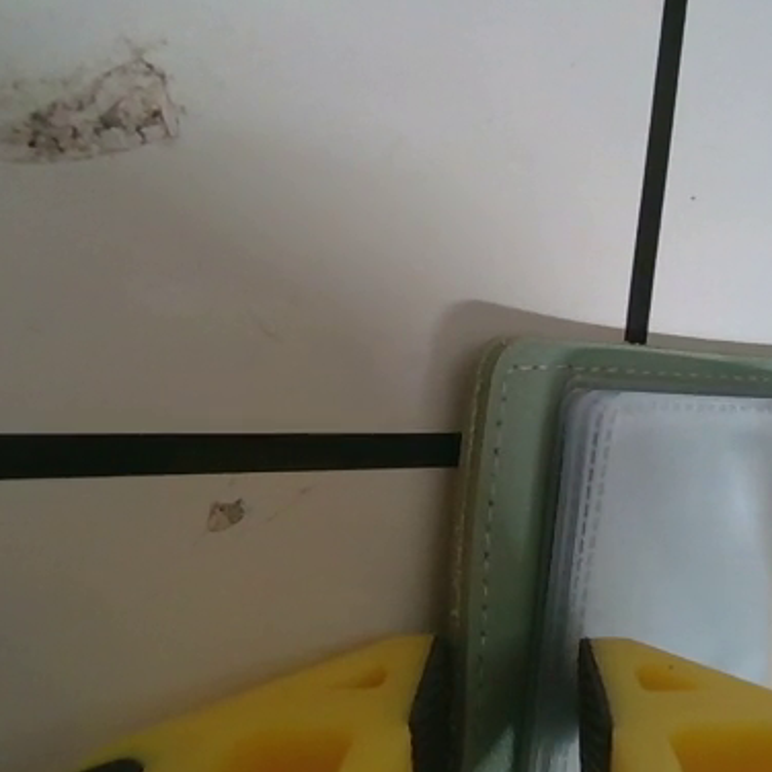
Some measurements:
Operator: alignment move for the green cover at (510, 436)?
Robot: left by 0.0cm and up by 2.7cm
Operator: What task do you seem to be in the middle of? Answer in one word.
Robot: Grasping
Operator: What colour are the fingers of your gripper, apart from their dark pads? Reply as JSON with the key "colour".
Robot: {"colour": "yellow"}
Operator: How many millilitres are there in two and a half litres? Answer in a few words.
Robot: 2,500 millilitres
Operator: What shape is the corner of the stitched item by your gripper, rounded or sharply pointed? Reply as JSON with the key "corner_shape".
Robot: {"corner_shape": "rounded"}
